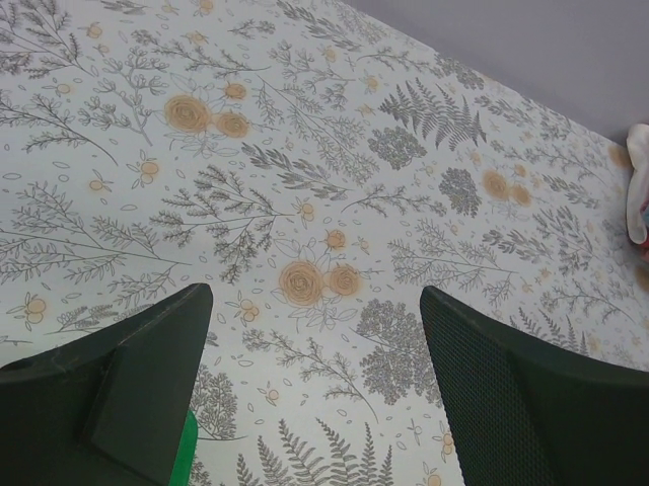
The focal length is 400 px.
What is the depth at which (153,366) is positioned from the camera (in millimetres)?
100

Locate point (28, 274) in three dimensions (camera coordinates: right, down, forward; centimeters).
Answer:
(-19.5, 1.9, 26.7)

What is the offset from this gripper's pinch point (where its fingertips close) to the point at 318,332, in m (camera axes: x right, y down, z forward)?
(0.003, 0.054, 0.182)

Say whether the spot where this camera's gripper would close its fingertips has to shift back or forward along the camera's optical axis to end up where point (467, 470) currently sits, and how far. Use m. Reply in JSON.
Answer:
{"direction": "back", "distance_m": 0.046}

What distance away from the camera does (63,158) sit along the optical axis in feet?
0.985

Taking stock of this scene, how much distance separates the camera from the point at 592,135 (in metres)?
0.605

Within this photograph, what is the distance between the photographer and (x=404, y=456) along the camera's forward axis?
324mm

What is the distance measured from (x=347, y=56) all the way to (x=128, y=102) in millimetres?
250

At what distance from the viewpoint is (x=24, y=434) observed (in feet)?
0.189

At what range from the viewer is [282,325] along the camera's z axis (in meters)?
0.322

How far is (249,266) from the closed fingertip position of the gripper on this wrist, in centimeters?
18.6

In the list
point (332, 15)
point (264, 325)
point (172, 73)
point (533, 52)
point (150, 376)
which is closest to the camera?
point (150, 376)

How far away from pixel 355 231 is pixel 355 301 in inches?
2.67

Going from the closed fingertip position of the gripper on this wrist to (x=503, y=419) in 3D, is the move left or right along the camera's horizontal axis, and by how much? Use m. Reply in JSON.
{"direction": "right", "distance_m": 0.041}

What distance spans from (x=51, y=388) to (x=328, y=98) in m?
0.407

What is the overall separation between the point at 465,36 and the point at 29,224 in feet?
1.772

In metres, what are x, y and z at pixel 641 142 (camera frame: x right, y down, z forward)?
(0.492, -0.158, 0.595)

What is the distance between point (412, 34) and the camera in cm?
52.4

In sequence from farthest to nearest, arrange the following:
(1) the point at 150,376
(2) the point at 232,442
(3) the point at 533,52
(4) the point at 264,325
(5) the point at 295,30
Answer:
(3) the point at 533,52 → (5) the point at 295,30 → (4) the point at 264,325 → (2) the point at 232,442 → (1) the point at 150,376

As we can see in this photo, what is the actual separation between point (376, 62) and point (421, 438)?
40.8 centimetres

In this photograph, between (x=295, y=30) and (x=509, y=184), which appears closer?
(x=295, y=30)

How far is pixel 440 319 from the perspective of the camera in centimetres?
12.6

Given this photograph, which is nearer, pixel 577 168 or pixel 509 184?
pixel 509 184

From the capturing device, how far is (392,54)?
19.25 inches

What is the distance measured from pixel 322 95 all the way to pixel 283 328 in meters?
0.250

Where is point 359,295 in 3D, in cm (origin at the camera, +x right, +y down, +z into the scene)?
(3.9, 4.3, 35.8)

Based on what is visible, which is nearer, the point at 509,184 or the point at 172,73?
the point at 172,73
